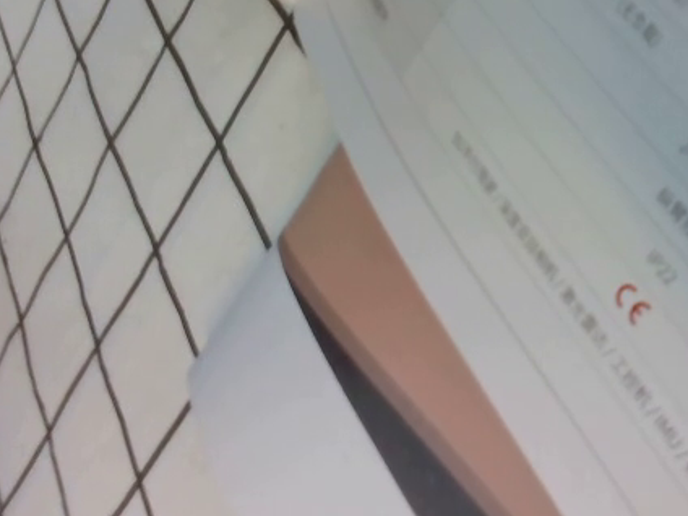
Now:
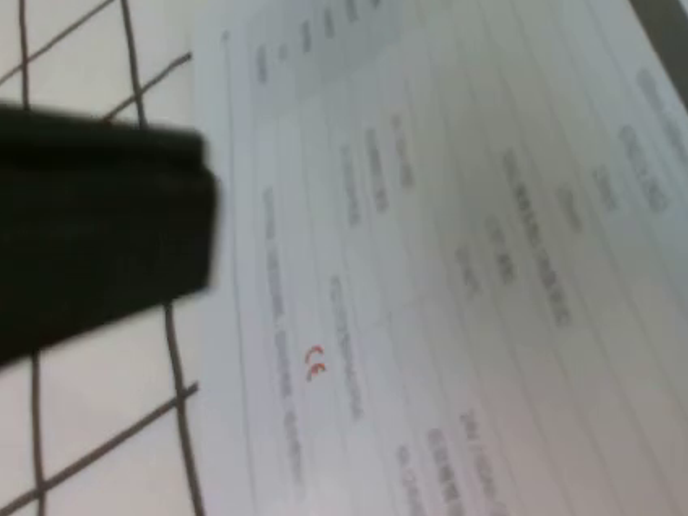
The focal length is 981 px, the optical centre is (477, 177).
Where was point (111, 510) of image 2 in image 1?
out of view
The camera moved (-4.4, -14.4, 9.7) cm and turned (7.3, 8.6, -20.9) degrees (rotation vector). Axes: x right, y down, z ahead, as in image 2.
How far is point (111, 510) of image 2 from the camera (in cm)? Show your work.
Match in image 1: out of view, so can't triangulate
Estimated depth ≈ 21.1 cm
